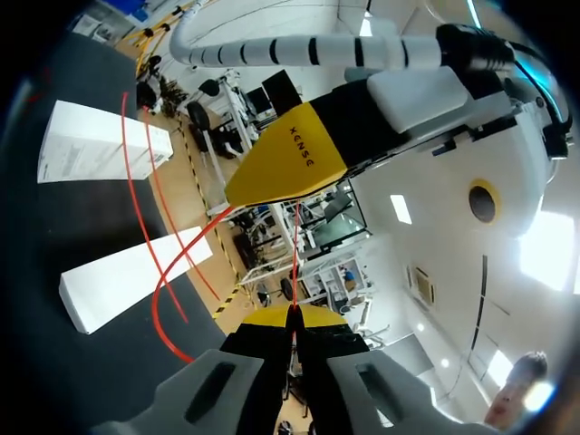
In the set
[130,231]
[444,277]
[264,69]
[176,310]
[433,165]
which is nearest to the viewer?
[130,231]

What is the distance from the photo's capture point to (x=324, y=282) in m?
4.35

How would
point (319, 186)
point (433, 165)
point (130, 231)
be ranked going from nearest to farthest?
point (319, 186)
point (130, 231)
point (433, 165)

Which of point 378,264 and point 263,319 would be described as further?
point 378,264

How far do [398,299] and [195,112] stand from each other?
5.48 meters

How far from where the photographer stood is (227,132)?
8.874 feet

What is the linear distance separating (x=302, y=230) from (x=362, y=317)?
4.730 ft

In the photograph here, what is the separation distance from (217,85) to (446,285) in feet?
13.03

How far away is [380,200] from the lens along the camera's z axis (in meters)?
4.22

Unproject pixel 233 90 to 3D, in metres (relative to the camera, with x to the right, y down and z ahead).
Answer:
(-0.728, -1.556, 1.787)

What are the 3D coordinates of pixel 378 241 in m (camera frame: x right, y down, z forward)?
(2.097, 0.497, 4.481)

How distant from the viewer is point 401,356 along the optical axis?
3.47 meters

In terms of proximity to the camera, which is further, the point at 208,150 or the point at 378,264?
the point at 378,264

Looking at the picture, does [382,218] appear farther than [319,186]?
Yes

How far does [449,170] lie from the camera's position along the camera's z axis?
160.3cm

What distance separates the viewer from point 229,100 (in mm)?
1663

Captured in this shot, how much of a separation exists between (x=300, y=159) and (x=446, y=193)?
8.562 feet

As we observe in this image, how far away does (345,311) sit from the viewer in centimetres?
278.3

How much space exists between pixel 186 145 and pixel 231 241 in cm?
131.6

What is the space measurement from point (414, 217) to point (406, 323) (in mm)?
3325

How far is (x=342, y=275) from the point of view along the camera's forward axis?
4.33 m

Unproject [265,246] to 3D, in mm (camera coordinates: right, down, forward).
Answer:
(-498, 404, 3149)

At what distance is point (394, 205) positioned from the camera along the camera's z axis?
3.54m
